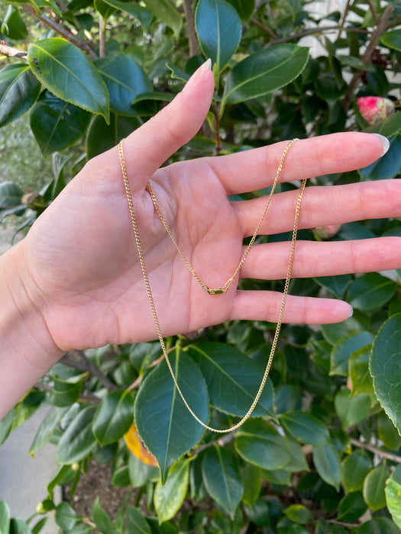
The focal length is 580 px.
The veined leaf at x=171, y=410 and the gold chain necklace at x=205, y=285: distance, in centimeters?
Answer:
Somewhere around 6.6 cm.
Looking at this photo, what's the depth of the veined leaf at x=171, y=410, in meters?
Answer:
Close to 0.293 m.
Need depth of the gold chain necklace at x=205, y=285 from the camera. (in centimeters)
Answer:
About 30.2 cm.
